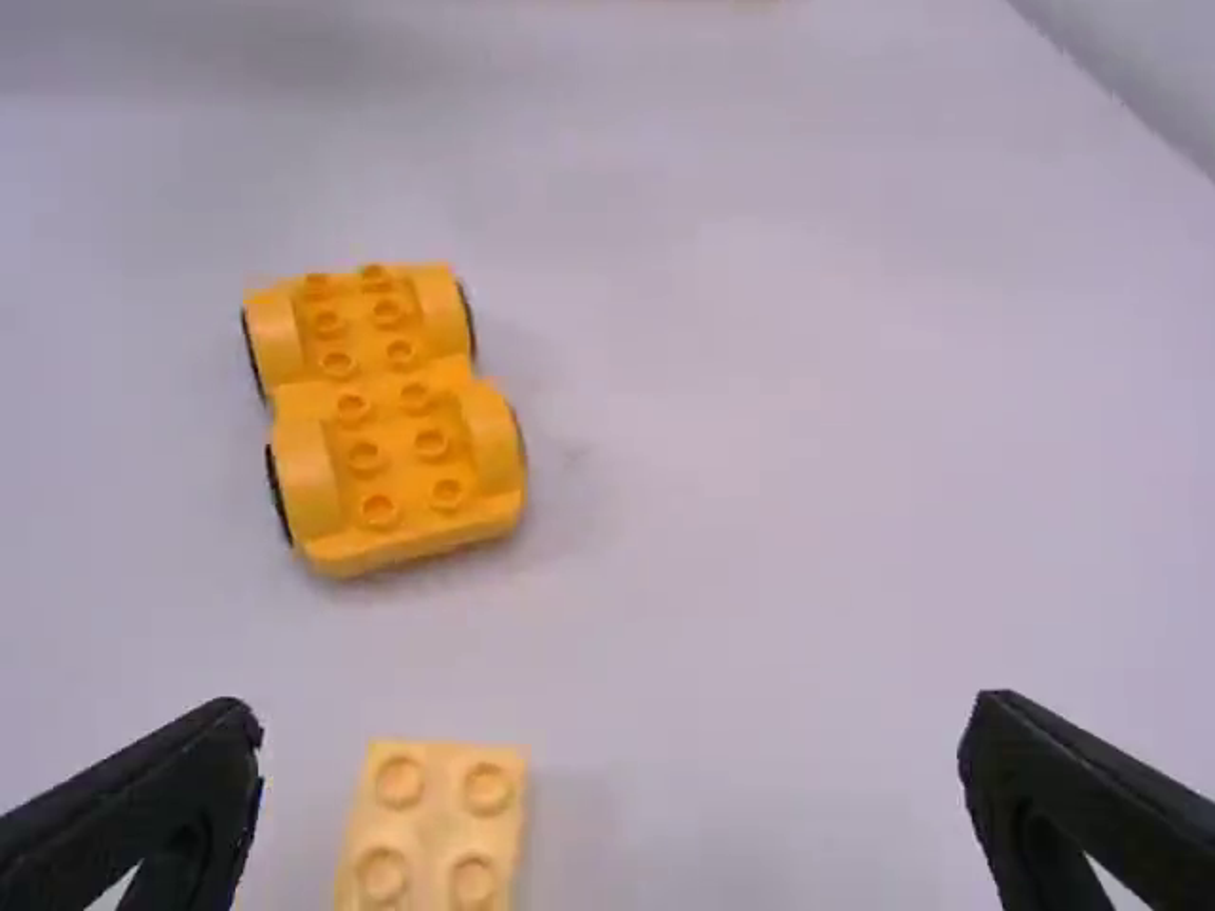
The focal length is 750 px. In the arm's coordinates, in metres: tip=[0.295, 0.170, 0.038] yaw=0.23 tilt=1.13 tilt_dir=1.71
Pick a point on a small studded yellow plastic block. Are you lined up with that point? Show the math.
Small studded yellow plastic block: pixel (433, 837)
Spot straight below the gripper: (551, 861)
Error right in the image: about -0.024 m
Error up in the image: about -0.001 m
Image right, in the arm's axes = (cos(yaw), sin(yaw)) = (cos(0.23), sin(0.23)) = (0.974, 0.228)
Image up, in the arm's axes = (-sin(yaw), cos(yaw)) = (-0.228, 0.974)
Move = error right * image right + error up * image up = -0.024 * (0.974, 0.228) + (-0.001) * (-0.228, 0.974) = (-0.023, -0.006) m
New position = tip + move = (0.295, 0.170) + (-0.023, -0.006) = (0.272, 0.164) m
Length of the move = sqrt((-0.023)^2 + (-0.006)^2) = 0.024 m
Lined up (within 0.02 m)? 0.024 >= 0.02, so no
